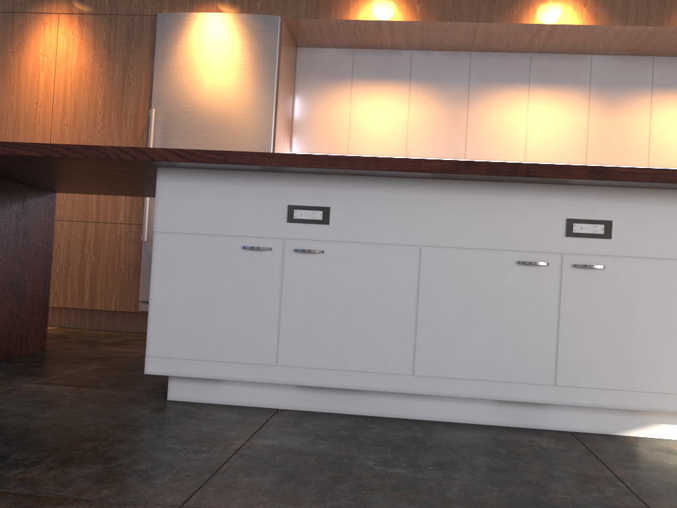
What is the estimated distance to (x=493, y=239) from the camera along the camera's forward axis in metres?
2.16

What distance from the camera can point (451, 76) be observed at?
4.84 m

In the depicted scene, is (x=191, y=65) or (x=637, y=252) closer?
(x=637, y=252)

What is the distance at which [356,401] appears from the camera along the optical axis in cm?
225

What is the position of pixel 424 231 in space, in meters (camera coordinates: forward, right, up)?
(2.19, 0.23, 0.13)

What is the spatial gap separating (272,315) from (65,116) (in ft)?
10.9

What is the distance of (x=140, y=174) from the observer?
2.51m

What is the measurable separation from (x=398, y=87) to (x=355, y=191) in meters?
2.94

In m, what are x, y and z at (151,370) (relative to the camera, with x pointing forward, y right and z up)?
(2.26, -0.82, -0.40)

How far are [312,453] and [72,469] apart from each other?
639 mm

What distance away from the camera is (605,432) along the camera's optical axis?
2.17m

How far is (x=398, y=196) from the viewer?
2.20m

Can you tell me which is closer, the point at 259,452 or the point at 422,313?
the point at 259,452

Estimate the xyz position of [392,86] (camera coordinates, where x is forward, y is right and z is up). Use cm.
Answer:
(488, 24, 150)

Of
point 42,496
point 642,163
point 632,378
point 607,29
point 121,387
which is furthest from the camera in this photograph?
point 642,163

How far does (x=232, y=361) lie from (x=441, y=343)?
0.80 metres

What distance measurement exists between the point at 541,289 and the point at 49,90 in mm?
4173

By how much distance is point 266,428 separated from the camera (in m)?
1.98

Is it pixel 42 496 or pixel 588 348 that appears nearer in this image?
pixel 42 496

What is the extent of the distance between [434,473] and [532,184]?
1.11m

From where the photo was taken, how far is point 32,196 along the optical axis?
3.17m

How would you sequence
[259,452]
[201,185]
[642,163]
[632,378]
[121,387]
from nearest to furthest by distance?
[259,452], [632,378], [201,185], [121,387], [642,163]

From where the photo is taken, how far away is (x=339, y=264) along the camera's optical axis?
2.21 meters
